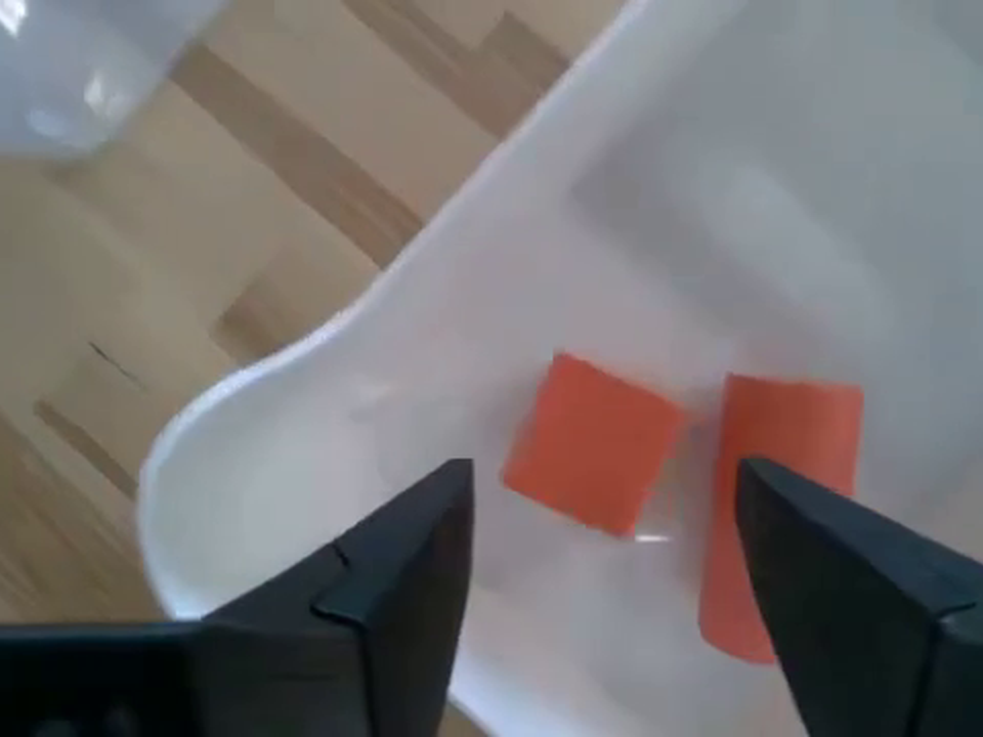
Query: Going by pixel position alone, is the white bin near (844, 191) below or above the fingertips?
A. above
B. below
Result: A
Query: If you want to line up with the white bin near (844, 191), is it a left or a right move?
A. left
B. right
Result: B
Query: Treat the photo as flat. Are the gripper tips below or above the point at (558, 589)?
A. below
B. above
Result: B
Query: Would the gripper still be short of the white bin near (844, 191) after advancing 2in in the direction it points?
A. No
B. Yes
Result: B
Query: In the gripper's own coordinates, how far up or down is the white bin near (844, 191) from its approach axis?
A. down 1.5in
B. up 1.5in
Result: B
